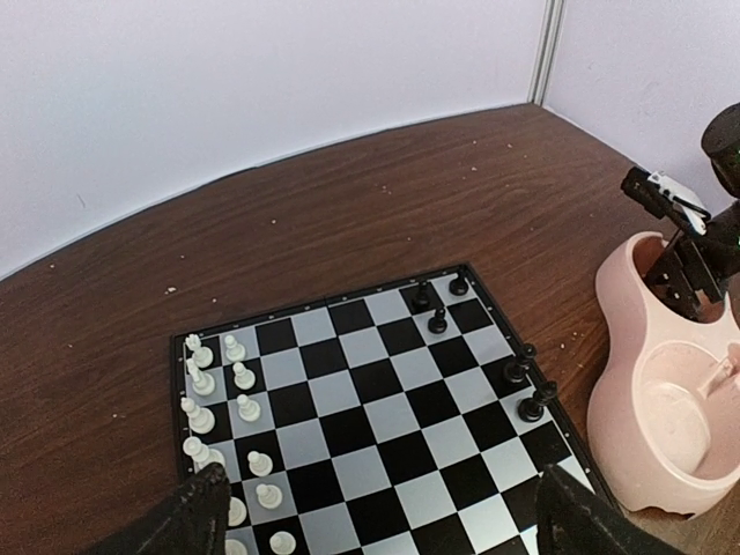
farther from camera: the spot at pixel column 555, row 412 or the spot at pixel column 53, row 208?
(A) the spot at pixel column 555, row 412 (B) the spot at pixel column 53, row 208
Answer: (B) the spot at pixel column 53, row 208
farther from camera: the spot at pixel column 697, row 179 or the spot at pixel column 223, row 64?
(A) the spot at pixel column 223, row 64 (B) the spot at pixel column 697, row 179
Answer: (B) the spot at pixel column 697, row 179
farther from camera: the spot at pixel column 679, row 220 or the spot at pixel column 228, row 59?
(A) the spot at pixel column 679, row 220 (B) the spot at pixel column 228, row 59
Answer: (B) the spot at pixel column 228, row 59
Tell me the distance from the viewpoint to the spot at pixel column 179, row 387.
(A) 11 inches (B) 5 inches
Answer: (A) 11 inches
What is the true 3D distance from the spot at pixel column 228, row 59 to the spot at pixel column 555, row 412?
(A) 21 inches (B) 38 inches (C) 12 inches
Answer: (A) 21 inches
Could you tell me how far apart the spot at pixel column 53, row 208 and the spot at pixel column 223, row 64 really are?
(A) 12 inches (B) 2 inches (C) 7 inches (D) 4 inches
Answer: (A) 12 inches
